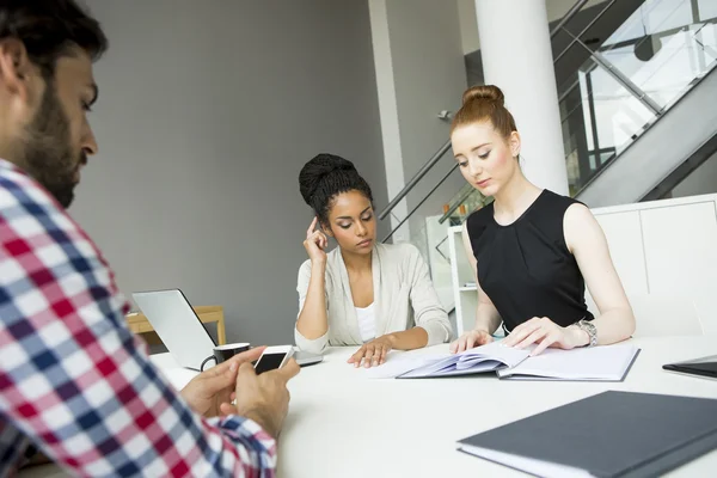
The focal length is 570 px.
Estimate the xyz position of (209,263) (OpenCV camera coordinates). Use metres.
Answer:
(-1.04, 0.17, 4.00)

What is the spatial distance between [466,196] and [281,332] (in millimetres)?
1792

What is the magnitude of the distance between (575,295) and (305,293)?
0.95 metres

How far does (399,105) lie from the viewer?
18.3 feet

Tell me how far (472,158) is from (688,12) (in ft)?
9.10

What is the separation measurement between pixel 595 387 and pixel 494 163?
95 centimetres

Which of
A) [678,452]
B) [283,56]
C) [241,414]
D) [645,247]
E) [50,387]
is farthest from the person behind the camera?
[283,56]

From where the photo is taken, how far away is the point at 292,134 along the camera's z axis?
473cm

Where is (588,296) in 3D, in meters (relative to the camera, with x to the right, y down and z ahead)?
(0.89, 0.23, 2.22)

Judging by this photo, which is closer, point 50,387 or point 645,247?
point 50,387

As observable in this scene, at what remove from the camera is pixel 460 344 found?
1.35 metres

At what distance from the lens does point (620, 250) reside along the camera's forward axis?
2.79m

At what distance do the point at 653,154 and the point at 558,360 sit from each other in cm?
287

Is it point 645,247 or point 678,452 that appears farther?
point 645,247

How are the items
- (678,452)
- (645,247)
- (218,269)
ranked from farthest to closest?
(218,269) → (645,247) → (678,452)

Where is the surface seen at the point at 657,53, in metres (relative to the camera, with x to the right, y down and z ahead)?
(1.89, -1.17, 3.61)

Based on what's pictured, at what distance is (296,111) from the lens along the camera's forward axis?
4797mm

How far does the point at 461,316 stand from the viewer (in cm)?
354

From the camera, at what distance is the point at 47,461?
82 centimetres

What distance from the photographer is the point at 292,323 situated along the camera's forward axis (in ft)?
14.9

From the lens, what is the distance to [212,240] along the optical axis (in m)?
4.04

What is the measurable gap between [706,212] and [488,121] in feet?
4.73

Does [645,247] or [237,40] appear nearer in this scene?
[645,247]
